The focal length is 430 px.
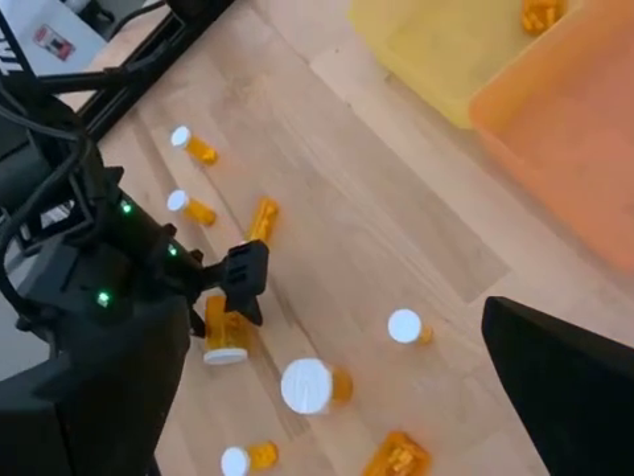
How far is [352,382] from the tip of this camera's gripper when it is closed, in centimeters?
31.8

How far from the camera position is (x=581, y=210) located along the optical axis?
1.202 feet

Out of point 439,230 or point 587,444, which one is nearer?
point 587,444

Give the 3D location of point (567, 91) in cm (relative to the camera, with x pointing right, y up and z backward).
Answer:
(22.7, 13.3, -39.9)

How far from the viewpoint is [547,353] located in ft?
0.278

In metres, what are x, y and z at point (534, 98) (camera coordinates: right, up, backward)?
(0.199, 0.128, -0.402)

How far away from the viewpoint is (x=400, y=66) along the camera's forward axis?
17.42 inches

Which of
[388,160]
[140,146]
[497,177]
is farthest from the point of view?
[140,146]

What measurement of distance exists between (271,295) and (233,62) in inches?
13.77

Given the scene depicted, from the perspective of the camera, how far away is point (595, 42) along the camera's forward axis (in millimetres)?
388

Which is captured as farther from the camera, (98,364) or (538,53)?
(538,53)

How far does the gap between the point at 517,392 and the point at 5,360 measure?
2421mm

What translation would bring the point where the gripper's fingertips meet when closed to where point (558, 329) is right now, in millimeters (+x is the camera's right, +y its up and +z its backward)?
(43, 1, 24)

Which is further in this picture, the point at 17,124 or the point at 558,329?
the point at 17,124

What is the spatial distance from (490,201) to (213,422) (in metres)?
0.360

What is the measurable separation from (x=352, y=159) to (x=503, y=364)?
15.47 inches

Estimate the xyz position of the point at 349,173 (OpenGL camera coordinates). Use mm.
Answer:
(34, 70, -471)

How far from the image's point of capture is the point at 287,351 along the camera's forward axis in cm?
44.1

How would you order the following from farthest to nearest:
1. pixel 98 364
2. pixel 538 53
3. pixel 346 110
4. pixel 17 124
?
pixel 346 110 → pixel 538 53 → pixel 17 124 → pixel 98 364

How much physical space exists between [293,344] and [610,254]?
0.289 m

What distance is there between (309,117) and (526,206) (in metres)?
0.263

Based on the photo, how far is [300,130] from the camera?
0.517 metres

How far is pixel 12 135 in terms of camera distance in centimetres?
27.9

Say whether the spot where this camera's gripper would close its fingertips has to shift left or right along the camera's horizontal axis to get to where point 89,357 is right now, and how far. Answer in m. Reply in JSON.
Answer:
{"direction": "left", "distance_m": 0.043}

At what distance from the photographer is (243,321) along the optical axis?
47.0 cm

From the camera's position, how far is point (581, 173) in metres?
0.375

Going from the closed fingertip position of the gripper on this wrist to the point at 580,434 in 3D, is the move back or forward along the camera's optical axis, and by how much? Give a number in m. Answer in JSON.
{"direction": "back", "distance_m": 0.032}
